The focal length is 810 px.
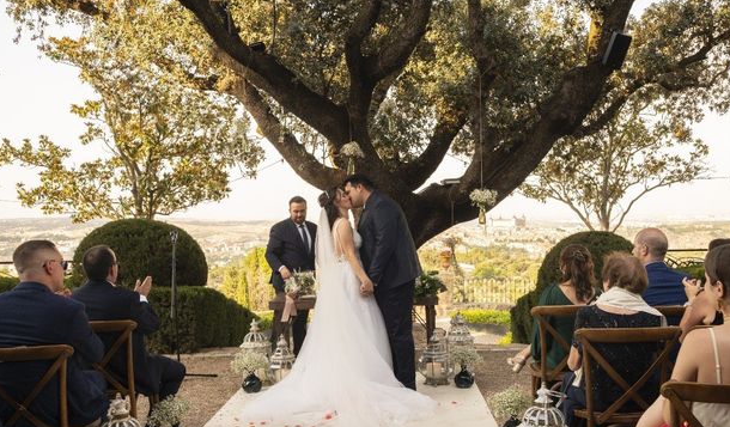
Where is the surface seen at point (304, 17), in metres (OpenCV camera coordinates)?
(-0.88, -2.88, 11.84)

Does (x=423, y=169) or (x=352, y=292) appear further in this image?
(x=423, y=169)

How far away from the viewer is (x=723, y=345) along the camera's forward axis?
9.57ft

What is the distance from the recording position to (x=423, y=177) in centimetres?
1383

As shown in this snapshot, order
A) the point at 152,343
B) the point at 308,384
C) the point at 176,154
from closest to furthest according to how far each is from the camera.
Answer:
the point at 308,384, the point at 152,343, the point at 176,154

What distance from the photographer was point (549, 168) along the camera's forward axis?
20.5 metres

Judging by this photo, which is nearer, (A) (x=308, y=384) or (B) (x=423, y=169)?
(A) (x=308, y=384)

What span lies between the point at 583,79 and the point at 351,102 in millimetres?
3553

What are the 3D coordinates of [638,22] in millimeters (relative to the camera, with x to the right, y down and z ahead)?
(5816, -4072, 16803)

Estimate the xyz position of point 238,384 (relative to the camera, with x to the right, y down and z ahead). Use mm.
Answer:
(-1250, 1700, 8150)

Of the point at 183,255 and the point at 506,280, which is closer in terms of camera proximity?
the point at 183,255

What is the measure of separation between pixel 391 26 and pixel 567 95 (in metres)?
3.08

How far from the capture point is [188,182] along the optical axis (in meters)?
18.4

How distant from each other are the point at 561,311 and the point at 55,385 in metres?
3.06

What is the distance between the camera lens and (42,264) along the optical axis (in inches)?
178

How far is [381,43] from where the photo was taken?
12.9 m

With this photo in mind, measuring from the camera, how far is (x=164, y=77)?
16.0 meters

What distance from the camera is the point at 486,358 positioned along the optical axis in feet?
31.1

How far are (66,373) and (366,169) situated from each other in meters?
8.91

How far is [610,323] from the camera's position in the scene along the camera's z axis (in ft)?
14.3

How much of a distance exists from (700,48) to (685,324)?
9797 mm

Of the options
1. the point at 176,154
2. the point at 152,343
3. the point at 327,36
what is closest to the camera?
the point at 152,343

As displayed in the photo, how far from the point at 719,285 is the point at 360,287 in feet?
14.1
